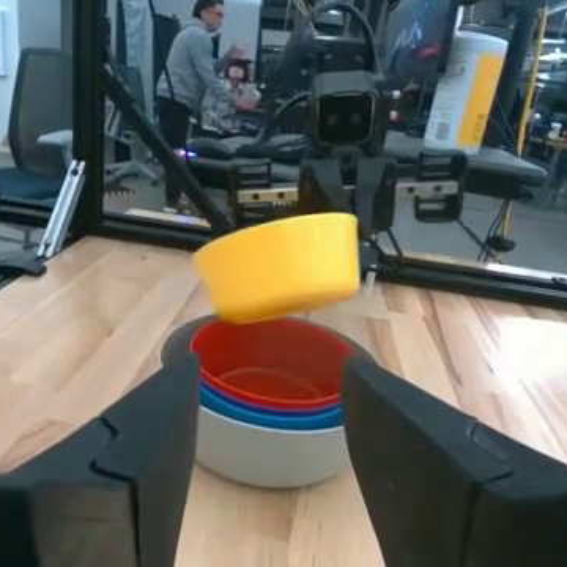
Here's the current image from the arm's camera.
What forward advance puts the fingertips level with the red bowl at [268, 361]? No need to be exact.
Estimated 25 cm.

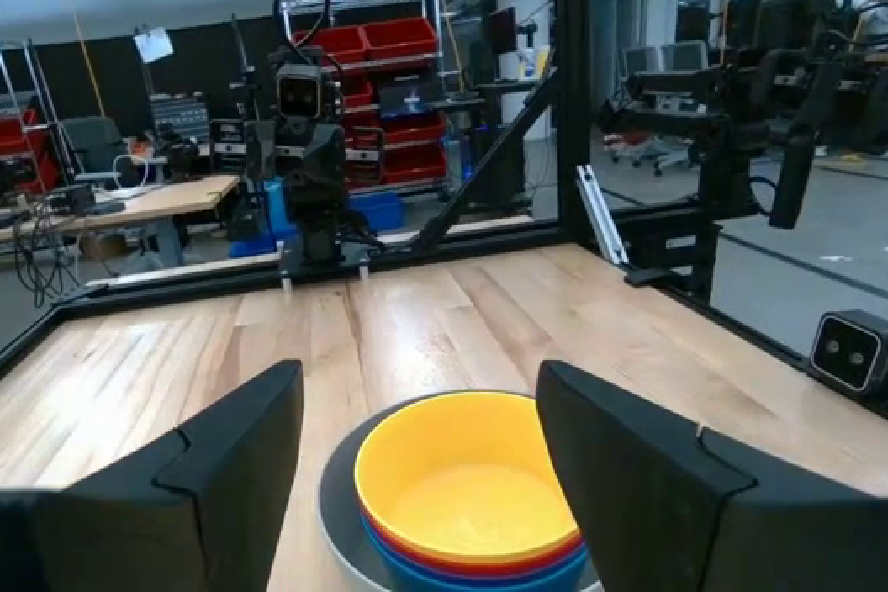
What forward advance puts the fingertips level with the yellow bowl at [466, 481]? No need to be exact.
Estimated 15 cm.

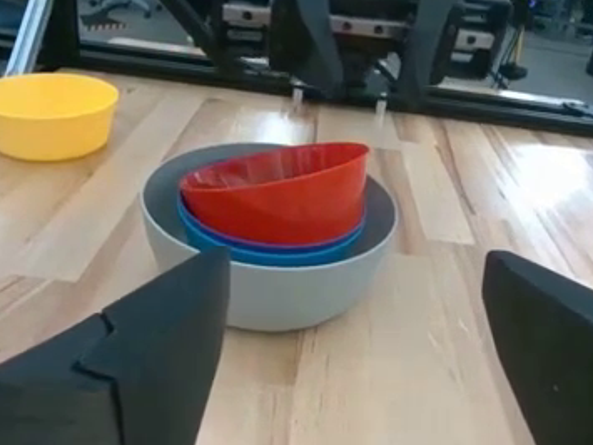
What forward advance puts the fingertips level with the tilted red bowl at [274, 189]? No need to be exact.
Estimated 16 cm.

